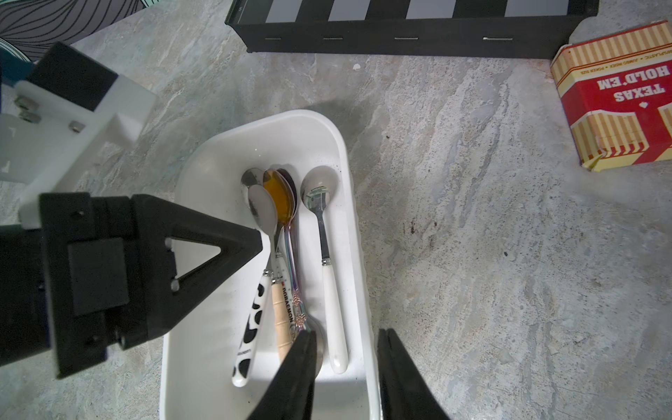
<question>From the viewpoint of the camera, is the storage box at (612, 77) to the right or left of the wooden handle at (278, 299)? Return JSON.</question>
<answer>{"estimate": "right"}</answer>
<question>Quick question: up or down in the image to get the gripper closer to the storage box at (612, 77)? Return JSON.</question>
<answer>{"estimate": "up"}</answer>
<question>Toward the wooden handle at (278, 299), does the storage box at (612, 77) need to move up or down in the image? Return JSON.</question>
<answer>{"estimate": "down"}</answer>
